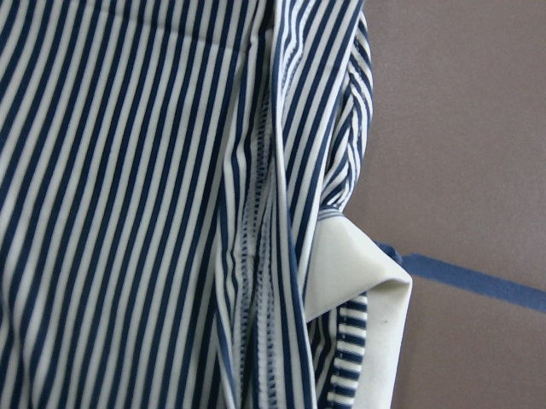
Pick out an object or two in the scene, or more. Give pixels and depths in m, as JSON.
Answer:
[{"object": "cream collar", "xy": [358, 273], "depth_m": 0.157}]

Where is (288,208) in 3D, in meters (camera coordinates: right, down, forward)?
(0.006, 0.002, 0.159)

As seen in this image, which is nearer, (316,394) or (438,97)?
(316,394)

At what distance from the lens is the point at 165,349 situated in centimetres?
15.2

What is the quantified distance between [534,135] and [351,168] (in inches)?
4.30

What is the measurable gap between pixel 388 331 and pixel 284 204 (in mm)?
66

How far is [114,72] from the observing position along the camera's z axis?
0.16 metres

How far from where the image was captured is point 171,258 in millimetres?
156

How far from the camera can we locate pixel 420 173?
7.51 inches

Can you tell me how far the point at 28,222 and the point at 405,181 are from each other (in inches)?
6.40

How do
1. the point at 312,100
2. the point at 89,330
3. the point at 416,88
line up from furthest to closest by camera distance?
the point at 416,88 > the point at 312,100 > the point at 89,330

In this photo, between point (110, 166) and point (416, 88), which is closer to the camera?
point (110, 166)

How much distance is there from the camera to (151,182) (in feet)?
0.53

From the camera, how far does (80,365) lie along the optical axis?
147mm

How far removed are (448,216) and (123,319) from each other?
152mm

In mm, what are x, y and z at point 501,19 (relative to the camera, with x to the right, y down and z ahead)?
(122, -99, 211)

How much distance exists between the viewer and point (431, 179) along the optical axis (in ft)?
0.63

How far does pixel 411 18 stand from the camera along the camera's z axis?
20.1cm
